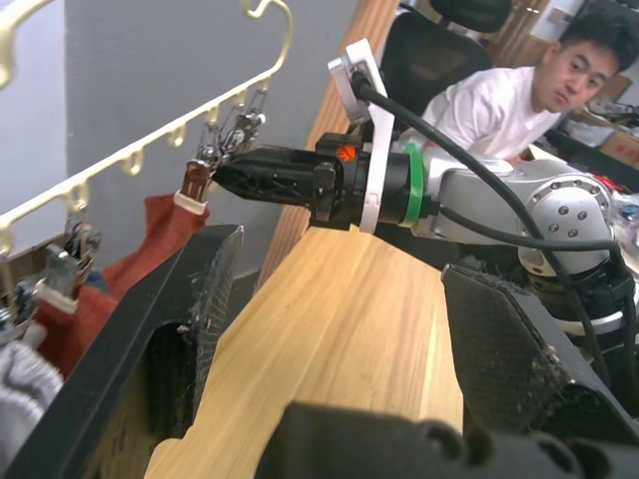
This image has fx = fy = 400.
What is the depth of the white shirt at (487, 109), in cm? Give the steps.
Real size ≈ 24.8 cm
Endpoints: (469, 76), (513, 156)
Size in the image = √((513 − 469)² + (156 − 76)²) = 91 px
Depth = focal length × real size ÷ size in the image = 400 × 24.8 ÷ 91 = 109.0 cm
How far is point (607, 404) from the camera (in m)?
0.06
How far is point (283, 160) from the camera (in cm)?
25.2
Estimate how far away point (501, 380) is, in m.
0.08
